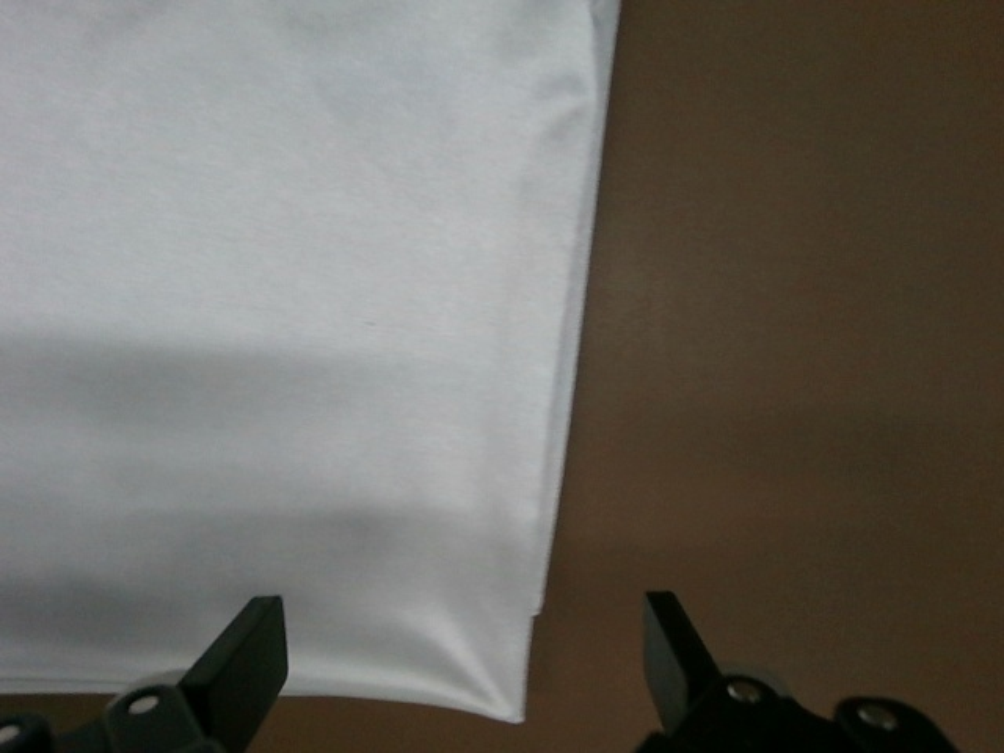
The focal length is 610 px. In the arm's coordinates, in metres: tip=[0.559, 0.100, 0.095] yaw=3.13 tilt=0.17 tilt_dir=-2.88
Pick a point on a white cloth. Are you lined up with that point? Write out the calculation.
White cloth: pixel (298, 220)
Spot straight below the gripper: (443, 510)
Error right in the picture ≈ -0.053 m
Error up in the picture ≈ 0.117 m
Picture right, in the arm's axes = (cos(yaw), sin(yaw)) = (cos(3.13), sin(3.13)) = (-1.000, 0.012)
Picture up, in the arm's axes = (-sin(yaw), cos(yaw)) = (-0.012, -1.000)
Move = error right × picture right + error up × picture up = -0.053 × (-1.000, 0.012) + 0.117 × (-0.012, -1.000) = (0.052, -0.118) m
Target = tip + move = (0.559, 0.100) + (0.052, -0.118) = (0.611, -0.018) m
Length of the move = √(0.052² + (-0.118)²) = 0.129 m
Lined up (within 0.02 m)? 0.129 ≥ 0.02, so no
